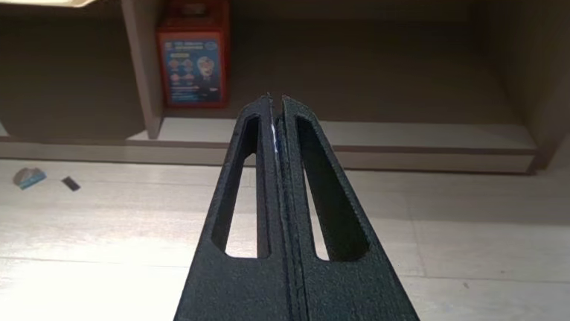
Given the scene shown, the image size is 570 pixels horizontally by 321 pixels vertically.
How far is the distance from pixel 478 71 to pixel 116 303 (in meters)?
0.97

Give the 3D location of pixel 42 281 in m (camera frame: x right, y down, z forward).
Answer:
(-0.434, 0.218, 0.833)

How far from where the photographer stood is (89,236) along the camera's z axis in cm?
90.6

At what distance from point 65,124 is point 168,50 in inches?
11.41

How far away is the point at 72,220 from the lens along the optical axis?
3.043 ft

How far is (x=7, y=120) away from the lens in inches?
39.77

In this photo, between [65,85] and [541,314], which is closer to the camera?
[541,314]

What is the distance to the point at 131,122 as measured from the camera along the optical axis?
1029mm

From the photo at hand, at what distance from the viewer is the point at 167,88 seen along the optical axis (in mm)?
1027

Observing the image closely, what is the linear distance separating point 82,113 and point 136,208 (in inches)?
10.47

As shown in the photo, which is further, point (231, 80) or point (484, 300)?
point (231, 80)

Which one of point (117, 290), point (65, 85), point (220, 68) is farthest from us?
point (65, 85)

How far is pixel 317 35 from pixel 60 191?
0.75m

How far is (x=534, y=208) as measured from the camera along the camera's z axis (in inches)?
40.21

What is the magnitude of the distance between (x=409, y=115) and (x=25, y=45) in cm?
98.5

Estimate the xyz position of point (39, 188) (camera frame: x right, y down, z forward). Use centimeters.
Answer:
(-51.8, 6.0, 97.4)

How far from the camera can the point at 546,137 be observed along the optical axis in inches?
39.70

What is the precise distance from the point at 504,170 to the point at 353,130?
329 mm

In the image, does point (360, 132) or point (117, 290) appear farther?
point (360, 132)

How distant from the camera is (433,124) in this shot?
106.9cm

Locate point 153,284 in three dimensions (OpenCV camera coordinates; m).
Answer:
(-0.234, 0.218, 0.849)

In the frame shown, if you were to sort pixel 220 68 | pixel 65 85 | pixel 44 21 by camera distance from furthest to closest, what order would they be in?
pixel 44 21
pixel 65 85
pixel 220 68

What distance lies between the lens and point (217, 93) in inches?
41.04
